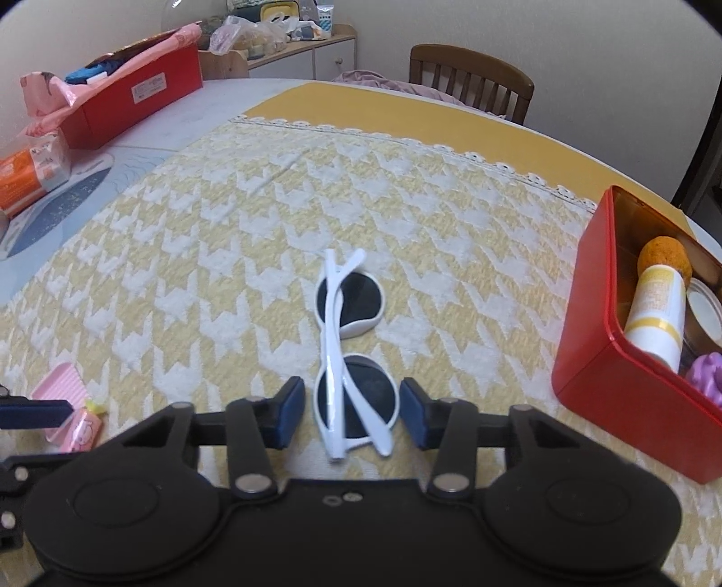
1. Can you tell how far the point at (486, 469) is from the camera?
14.0 centimetres.
2. Can you tell how far the point at (538, 535) is from the camera?
3.9 centimetres.
3. Can you tell how far the point at (417, 338) is from the camera?
19.1 centimetres.
4. Can you tell how far the point at (349, 186) is from the camera?
28.2 centimetres.
5. Can you tell how far the point at (250, 387) is from the camera?
17.0 centimetres.
6. Can you tell how far the point at (356, 124) is from the camera?
36.6 centimetres.
7. Give me the depth of the point at (150, 104).
45.8 centimetres.
